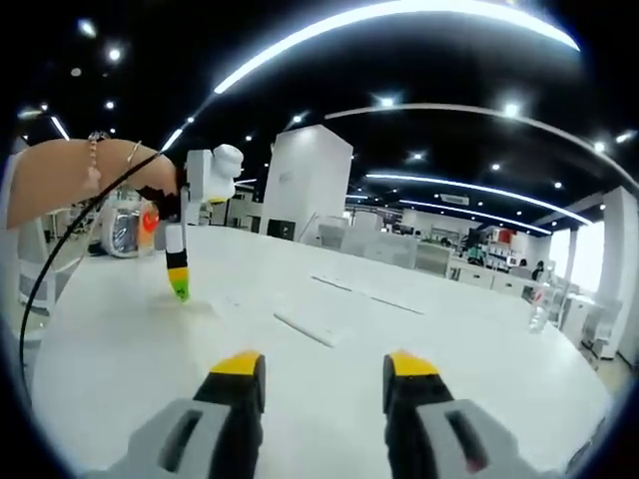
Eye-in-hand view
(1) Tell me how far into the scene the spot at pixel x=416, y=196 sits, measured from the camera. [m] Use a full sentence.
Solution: The camera is separated from the spot at pixel x=416, y=196 by 4.71 metres.
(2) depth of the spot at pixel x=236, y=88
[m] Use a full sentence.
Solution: The range from the camera to the spot at pixel x=236, y=88 is 2.15 metres.
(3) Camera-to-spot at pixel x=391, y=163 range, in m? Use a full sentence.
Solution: The camera depth at the spot at pixel x=391, y=163 is 4.25 metres.
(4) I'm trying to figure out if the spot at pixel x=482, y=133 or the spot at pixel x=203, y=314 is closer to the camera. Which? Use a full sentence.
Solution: Comparing the spot at pixel x=482, y=133 with the spot at pixel x=203, y=314, the nearer to the camera is the spot at pixel x=203, y=314.
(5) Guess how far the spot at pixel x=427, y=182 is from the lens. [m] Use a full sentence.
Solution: Judging by eye, the spot at pixel x=427, y=182 is 4.35 metres from the camera.
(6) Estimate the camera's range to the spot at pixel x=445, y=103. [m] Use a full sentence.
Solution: Judging by eye, the spot at pixel x=445, y=103 is 1.80 metres from the camera.
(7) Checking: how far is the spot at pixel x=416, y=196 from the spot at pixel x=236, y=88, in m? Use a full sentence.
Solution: Measured in 3D, the distance from the spot at pixel x=416, y=196 to the spot at pixel x=236, y=88 is 4.52 metres.
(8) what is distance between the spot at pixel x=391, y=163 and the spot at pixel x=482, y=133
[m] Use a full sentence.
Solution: distance from the spot at pixel x=391, y=163 to the spot at pixel x=482, y=133 is roughly 2.36 metres
